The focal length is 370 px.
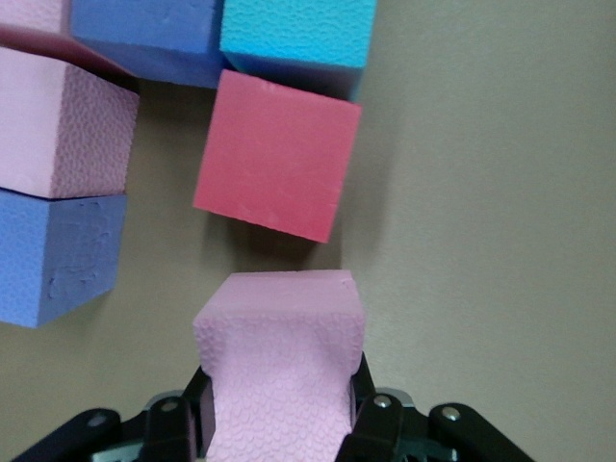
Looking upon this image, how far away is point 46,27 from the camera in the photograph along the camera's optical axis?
15.2 cm

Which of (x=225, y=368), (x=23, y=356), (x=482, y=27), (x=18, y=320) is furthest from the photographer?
(x=23, y=356)

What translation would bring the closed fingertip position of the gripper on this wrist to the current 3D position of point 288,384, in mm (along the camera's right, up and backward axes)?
(3, 8, 38)

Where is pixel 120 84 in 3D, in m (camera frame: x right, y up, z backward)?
(-0.108, 0.085, -0.211)

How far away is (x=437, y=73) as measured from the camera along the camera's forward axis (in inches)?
8.08

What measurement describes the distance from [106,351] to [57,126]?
14.5cm

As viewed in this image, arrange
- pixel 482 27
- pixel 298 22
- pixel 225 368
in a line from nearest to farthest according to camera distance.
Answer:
1. pixel 225 368
2. pixel 298 22
3. pixel 482 27

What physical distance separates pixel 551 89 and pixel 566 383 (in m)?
0.174

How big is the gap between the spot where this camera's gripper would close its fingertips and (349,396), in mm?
40

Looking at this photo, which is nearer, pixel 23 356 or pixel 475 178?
pixel 475 178

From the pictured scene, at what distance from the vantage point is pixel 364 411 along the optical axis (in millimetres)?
110

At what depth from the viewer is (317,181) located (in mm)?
156

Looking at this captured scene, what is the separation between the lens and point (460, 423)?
101 millimetres

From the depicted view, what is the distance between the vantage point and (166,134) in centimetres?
21.6

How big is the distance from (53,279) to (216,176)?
9.5cm

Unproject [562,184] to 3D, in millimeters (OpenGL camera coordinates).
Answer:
(143, 27, -210)

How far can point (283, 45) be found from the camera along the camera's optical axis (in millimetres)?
148

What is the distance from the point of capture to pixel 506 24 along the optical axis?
0.200m

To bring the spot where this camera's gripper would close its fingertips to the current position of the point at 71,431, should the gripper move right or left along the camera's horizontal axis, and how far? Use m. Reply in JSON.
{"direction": "left", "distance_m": 0.054}

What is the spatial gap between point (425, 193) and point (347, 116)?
8.4cm

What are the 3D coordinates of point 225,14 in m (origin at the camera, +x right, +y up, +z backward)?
(-0.034, 0.087, -0.148)

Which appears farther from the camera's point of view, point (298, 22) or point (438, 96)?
point (438, 96)

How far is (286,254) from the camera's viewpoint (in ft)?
0.730

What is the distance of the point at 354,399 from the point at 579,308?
174 millimetres

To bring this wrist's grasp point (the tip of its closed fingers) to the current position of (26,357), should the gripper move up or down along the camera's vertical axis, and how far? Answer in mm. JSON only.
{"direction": "down", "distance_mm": 21}

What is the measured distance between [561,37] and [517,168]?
7.3cm

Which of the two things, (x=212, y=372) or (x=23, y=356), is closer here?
(x=212, y=372)
